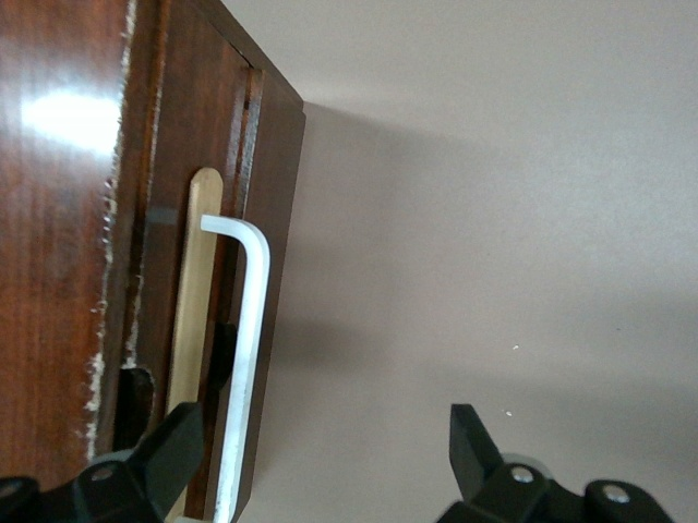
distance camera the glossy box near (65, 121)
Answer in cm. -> 13.5 centimeters.
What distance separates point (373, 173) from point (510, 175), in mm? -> 105 millimeters.
